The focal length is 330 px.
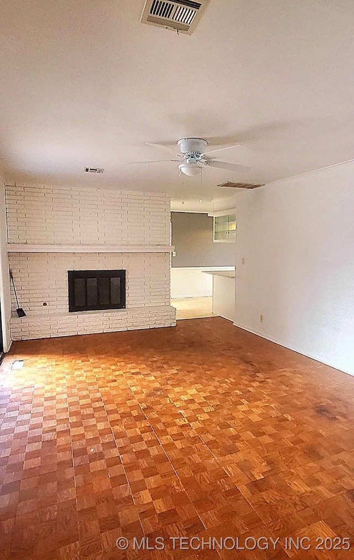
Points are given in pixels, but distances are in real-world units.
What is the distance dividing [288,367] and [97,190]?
12.9 feet

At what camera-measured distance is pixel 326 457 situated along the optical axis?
2195 mm

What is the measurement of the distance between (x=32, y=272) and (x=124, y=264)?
1.48 m

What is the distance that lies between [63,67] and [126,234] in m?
4.00

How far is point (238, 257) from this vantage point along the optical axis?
19.3ft

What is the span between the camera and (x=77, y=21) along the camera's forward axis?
1389 mm

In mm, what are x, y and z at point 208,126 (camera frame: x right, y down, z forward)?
(241, -1184, 2543)

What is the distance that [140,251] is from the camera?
5648mm

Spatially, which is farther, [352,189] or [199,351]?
[199,351]

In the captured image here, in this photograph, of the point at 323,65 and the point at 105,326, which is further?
the point at 105,326

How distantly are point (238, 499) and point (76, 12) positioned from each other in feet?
8.10

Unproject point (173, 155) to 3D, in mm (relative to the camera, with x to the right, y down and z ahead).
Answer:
(-36, -1255, 3330)

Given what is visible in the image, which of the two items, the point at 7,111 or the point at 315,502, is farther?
the point at 7,111

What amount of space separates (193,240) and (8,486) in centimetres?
737

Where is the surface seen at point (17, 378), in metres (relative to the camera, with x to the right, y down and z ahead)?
(-1.70, 1.05, 3.52)

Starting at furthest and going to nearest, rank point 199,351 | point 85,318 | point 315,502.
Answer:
point 85,318
point 199,351
point 315,502

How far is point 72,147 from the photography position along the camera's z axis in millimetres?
3135

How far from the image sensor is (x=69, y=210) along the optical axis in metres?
5.32

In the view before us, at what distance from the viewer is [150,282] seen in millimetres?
6000

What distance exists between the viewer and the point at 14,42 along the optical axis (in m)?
1.53

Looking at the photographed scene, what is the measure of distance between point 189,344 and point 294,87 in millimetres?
3552

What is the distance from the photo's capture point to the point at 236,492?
1.89 metres

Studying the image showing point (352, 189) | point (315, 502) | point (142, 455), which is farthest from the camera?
point (352, 189)
